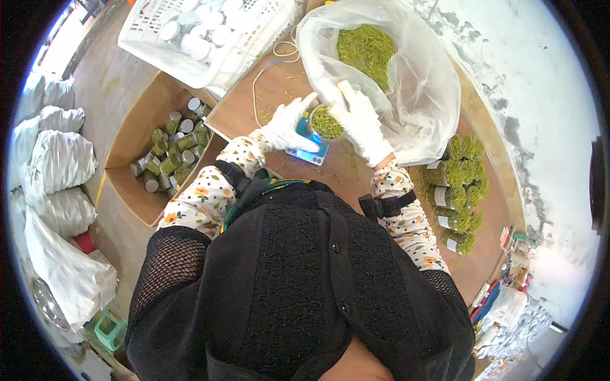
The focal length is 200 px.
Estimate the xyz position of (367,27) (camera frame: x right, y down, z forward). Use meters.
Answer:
(0.193, -0.513, 0.451)

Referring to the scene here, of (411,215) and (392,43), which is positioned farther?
(392,43)

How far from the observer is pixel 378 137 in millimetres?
342

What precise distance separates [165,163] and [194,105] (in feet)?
1.375

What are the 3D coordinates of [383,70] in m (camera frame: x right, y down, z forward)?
(0.247, -0.377, 0.521)

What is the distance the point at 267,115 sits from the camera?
498 mm

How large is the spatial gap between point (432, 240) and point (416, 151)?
264 millimetres

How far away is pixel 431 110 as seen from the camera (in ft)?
1.428

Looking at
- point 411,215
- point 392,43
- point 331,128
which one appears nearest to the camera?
point 411,215

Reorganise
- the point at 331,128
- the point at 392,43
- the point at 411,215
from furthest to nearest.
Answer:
1. the point at 392,43
2. the point at 331,128
3. the point at 411,215

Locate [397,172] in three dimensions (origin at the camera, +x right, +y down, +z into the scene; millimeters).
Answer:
(166, -25, 331)

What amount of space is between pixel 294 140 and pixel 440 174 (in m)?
0.461

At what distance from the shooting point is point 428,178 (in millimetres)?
573

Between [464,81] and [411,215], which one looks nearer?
[411,215]

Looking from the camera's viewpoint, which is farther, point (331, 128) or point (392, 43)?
point (392, 43)

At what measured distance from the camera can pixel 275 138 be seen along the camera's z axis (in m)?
0.373

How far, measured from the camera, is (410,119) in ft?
1.542

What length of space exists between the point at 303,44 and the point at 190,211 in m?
0.488

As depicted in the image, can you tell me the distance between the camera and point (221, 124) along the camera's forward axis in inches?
18.40

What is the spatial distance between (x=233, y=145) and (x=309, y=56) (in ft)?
1.036

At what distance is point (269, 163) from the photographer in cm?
50.8

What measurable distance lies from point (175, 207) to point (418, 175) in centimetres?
68.1

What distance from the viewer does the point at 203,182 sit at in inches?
11.24
